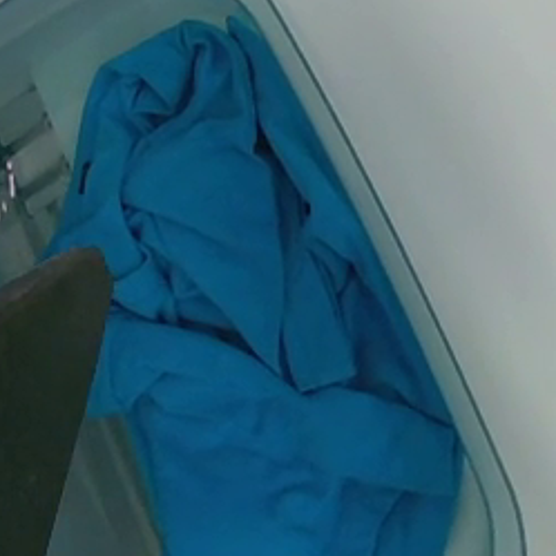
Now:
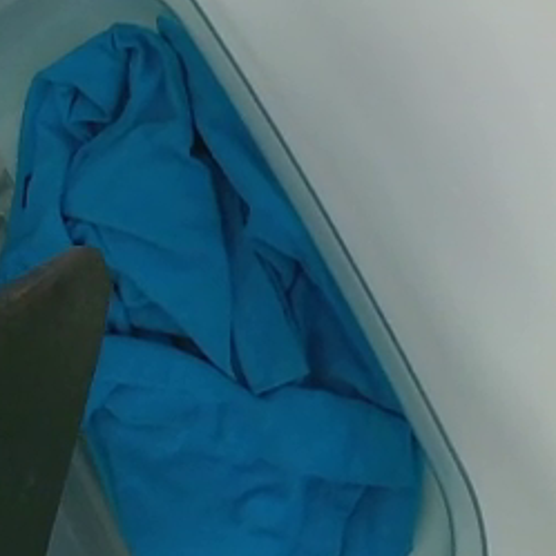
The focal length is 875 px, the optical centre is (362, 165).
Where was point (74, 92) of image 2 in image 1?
[140, 84]
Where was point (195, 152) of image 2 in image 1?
[258, 150]
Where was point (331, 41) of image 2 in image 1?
[395, 51]
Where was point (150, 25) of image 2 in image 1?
[220, 24]
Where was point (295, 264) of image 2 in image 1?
[349, 266]
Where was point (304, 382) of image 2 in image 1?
[349, 384]
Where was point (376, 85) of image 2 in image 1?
[436, 97]
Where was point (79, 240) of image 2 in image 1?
[135, 228]
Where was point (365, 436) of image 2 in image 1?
[406, 440]
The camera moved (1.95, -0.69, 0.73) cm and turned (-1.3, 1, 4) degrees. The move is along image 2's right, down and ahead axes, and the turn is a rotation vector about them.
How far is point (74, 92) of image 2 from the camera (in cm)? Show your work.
Same point in image 1: (140, 84)
Lens distortion: small
Without the rotation = (140, 84) rotated by (1.3, -1, -4) degrees = (117, 80)
Shift in x = 117 − 74 = 43 px
Pixels from centre = 117 − 362 = -245 px
Depth = (focal length × move right − pixels from centre × move ahead) / shift = (875 × 1.95 − (-245) × 0.73) / 43 = (1706.25 − (-178.85)) / 43 = 1885.1 / 43 = 43.8 cm
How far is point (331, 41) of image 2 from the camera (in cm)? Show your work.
Same point in image 1: (395, 51)
Lens distortion: small
Without the rotation = (395, 51) rotated by (1.3, -1, -4) degrees = (371, 29)
Shift in x = 371 − 331 = 40 px
Pixels from centre = 371 − 362 = 9 px
Depth = (focal length × move right − pixels from centre × move ahead) / shift = (875 × 1.95 − 9 × 0.73) / 40 = (1706.25 − 6.57) / 40 = 1699.68 / 40 = 42.5 cm
